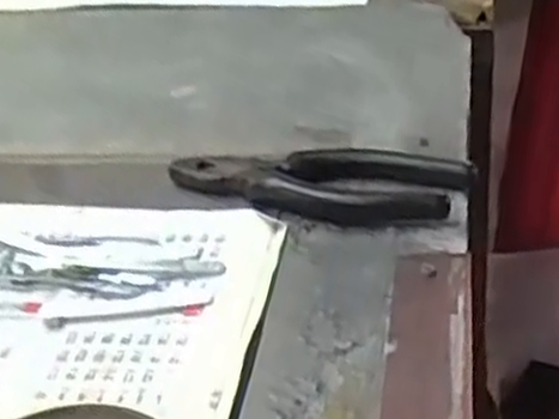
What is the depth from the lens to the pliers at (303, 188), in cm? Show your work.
Edge pixels: (172, 179), (474, 179)
True span across the view ≈ 16.5 cm
Span in the image = 474 - 172 = 302 px
Focal length ≈ 890 px
Depth = focal length · true span / span in the image = 890 · 16.5 / 302 = 48.6 cm
